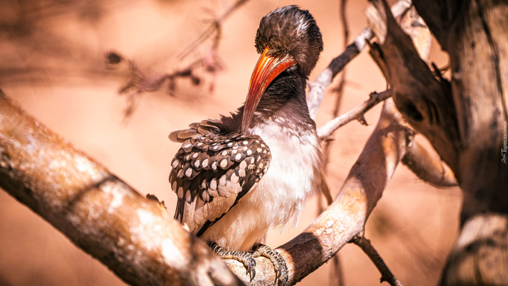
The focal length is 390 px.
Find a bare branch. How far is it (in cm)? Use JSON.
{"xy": [343, 204], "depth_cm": 45.2}
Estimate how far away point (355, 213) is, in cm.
44.5
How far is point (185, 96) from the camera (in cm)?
59.6
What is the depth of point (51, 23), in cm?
53.8
